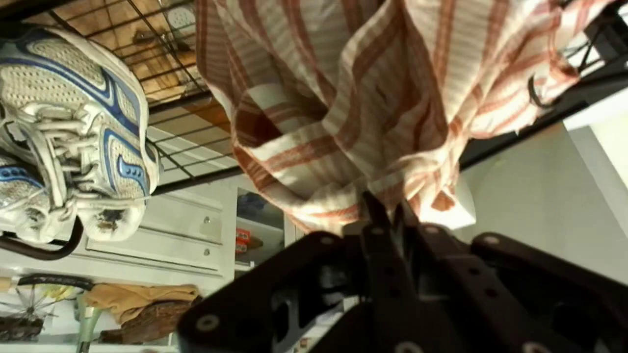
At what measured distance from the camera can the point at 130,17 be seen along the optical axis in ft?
2.00

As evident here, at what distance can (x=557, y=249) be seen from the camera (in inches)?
76.76

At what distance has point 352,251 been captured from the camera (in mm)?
124

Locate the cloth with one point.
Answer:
(378,93)

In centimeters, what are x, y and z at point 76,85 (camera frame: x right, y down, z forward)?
(-19.4, -7.5, 29.0)

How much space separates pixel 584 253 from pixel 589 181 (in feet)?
1.34

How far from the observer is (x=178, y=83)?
2.399 ft

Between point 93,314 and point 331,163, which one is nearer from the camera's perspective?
point 331,163

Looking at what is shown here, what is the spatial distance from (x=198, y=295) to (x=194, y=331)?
6.031 feet

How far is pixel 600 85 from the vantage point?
0.47 meters

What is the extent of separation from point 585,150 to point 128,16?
7.664 feet

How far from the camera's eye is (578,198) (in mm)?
1962

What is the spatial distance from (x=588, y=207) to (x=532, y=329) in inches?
90.60

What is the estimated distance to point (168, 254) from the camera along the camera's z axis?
5.574 ft

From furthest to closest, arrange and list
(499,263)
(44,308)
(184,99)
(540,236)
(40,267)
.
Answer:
1. (540,236)
2. (44,308)
3. (40,267)
4. (184,99)
5. (499,263)

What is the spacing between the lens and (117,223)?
0.42 m

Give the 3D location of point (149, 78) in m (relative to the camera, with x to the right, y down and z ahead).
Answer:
(-0.333, -0.198, 0.716)

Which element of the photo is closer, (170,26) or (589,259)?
(170,26)
